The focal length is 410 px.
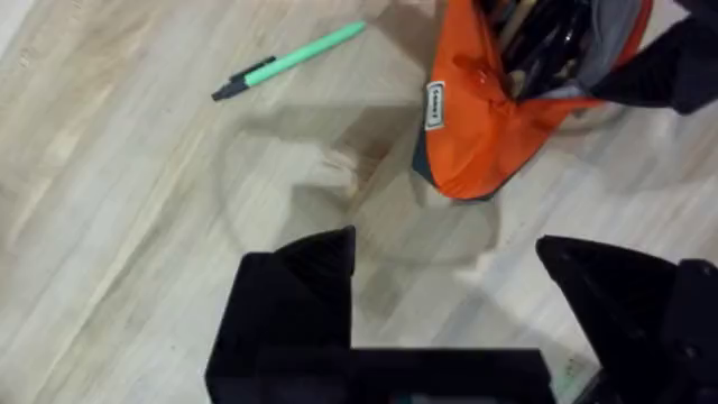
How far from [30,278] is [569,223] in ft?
1.646

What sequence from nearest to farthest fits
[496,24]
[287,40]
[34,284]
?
[496,24] → [287,40] → [34,284]

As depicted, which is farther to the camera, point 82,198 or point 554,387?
point 554,387

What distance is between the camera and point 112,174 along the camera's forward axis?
1.205 feet

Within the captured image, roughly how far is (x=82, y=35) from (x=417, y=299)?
377 mm

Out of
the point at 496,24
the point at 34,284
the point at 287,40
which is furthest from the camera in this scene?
the point at 34,284

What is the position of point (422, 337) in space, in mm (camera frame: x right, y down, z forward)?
(64, 124, 389)

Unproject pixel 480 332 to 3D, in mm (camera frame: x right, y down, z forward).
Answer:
(119, 120, 389)

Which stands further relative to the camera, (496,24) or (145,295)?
(145,295)

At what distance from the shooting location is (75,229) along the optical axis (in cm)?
37.3

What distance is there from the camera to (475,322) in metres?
0.388

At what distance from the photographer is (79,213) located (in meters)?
0.371

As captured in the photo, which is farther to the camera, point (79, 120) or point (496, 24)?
point (79, 120)

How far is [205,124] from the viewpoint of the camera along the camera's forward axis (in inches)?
14.27

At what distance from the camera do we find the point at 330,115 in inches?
14.29

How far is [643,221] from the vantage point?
0.380 m

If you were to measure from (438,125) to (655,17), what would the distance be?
225 millimetres

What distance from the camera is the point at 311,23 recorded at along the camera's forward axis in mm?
353

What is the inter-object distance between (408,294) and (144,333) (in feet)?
0.829

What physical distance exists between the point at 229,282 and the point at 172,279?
2.09 inches

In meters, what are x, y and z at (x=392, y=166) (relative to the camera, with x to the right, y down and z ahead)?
(0.033, -0.036, 0.369)

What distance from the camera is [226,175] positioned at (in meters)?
0.368

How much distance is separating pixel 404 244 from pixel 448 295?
2.55 inches
